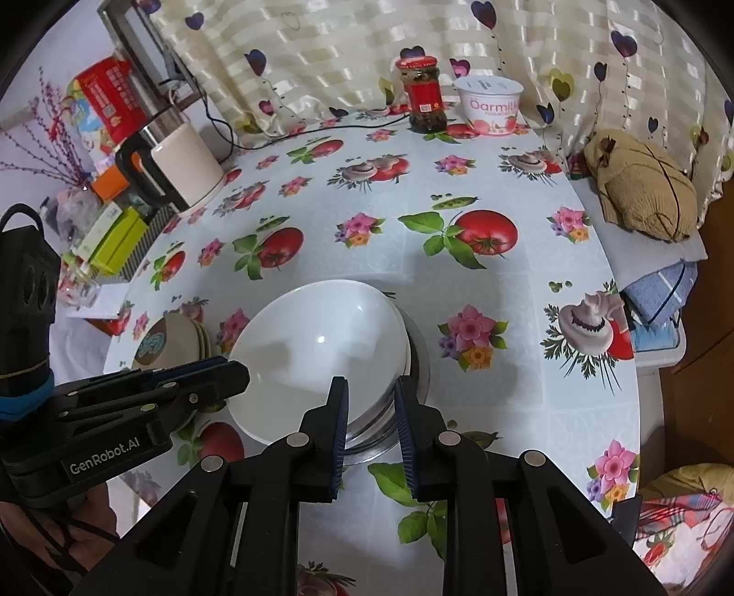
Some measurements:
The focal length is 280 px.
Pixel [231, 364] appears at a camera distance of 14.1 cm.
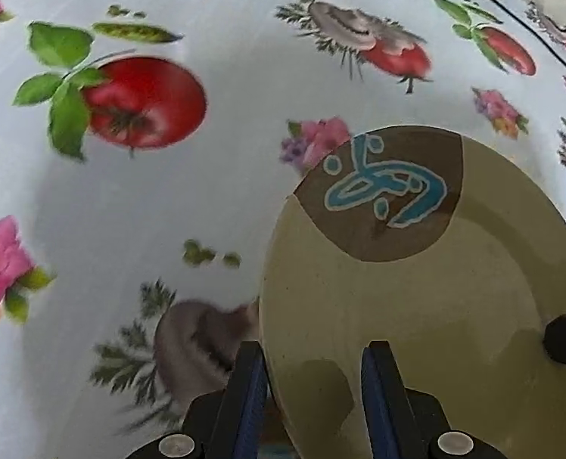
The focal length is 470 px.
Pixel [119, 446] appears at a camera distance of 15.3 cm.
